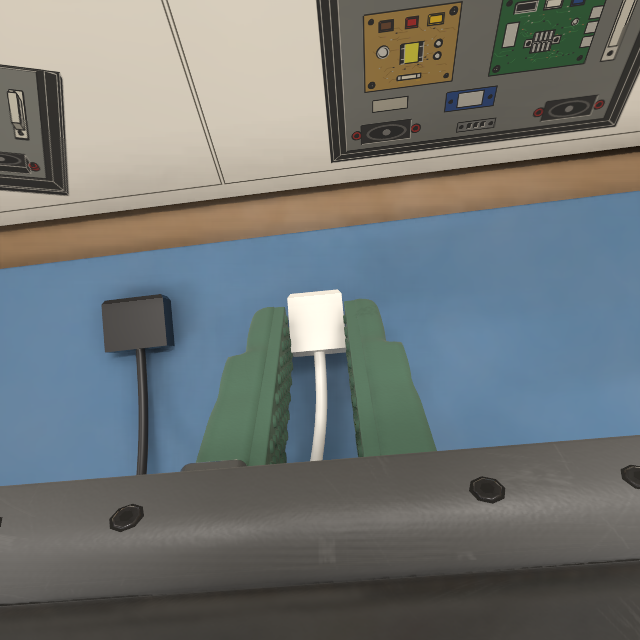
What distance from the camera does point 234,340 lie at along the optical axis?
7.75 inches

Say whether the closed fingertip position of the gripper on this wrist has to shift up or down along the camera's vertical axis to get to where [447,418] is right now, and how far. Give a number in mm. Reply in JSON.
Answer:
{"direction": "down", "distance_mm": 35}

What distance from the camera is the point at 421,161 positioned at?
201 millimetres

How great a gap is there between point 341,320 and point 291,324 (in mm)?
16

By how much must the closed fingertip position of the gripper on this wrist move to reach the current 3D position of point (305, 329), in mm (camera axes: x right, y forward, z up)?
(-4, -1, 0)

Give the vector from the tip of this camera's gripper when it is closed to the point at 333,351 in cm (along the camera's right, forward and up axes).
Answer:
(0.5, 0.2, -0.7)

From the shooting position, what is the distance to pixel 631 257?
193 millimetres

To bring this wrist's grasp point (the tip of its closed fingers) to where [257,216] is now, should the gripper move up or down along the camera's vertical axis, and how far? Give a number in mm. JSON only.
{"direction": "up", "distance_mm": 48}

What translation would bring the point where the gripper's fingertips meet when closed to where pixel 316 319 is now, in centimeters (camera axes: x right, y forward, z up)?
(0.0, -0.1, 0.3)

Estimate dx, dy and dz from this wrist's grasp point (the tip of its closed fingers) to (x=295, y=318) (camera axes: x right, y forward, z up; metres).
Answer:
(-0.007, 0.000, 0.004)

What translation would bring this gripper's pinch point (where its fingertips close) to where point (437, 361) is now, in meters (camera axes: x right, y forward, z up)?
(0.046, 0.029, -0.013)

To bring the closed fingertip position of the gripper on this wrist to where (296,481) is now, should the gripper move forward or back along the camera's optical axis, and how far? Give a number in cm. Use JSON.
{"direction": "back", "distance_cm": 9.1}

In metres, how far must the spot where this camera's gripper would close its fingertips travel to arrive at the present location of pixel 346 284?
0.039

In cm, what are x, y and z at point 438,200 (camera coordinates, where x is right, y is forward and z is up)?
(5.0, 21.0, 5.0)

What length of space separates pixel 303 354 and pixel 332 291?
0.076 ft

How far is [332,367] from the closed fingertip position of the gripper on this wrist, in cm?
3.5

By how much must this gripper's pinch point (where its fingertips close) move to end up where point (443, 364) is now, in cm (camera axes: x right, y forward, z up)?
(4.9, 2.9, -1.4)

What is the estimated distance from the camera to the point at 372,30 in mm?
158

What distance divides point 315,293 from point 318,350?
19mm

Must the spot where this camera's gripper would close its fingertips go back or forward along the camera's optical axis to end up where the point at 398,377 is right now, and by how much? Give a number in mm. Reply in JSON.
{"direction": "back", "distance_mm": 47}
